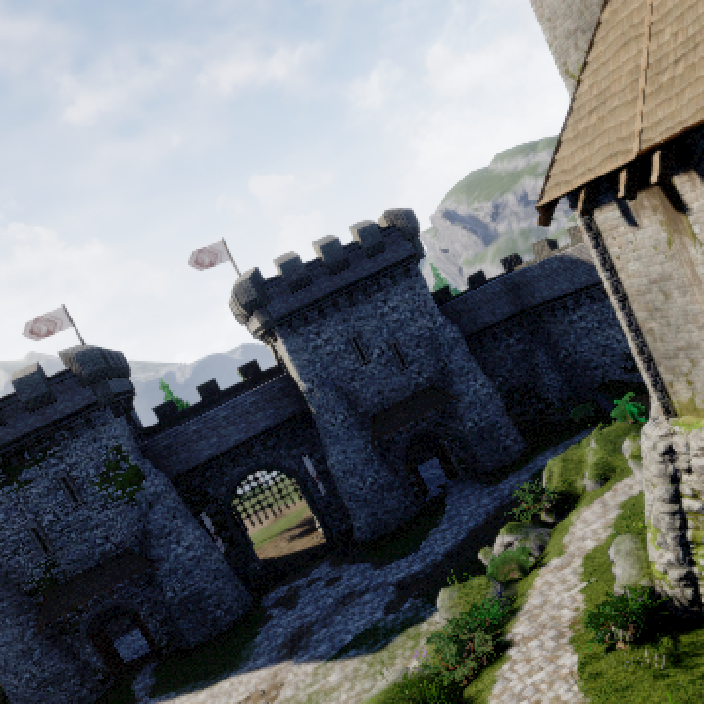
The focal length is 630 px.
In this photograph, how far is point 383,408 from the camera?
1531 inches

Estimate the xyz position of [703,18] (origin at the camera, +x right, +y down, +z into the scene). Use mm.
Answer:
(5453, -5160, 9262)

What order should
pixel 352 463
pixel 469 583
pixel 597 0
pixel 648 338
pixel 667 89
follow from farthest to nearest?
pixel 352 463
pixel 469 583
pixel 597 0
pixel 648 338
pixel 667 89

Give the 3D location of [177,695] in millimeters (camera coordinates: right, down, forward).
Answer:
(-8039, 16189, 30332)

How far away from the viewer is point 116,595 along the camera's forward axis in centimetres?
3558

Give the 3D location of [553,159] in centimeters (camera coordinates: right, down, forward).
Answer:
(447, -420, 1343)

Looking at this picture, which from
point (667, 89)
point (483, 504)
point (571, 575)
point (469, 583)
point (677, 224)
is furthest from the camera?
point (483, 504)

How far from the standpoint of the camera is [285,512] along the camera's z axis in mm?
58920

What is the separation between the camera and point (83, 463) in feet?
116

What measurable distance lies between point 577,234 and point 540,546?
1017 inches

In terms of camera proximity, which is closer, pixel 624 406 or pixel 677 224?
pixel 677 224

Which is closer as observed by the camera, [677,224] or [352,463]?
[677,224]

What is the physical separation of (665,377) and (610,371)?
92.3 feet

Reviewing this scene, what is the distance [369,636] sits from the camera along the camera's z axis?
2607 cm

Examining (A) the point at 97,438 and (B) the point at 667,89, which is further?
(A) the point at 97,438

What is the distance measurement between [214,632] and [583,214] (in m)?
31.8

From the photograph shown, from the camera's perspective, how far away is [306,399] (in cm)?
3927

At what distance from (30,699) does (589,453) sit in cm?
3062

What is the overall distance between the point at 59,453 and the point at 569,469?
26.4 metres

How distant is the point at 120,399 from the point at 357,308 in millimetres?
14933

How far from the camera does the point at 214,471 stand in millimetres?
39976

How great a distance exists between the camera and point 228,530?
4005 cm

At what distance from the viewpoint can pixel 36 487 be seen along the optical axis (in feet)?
115
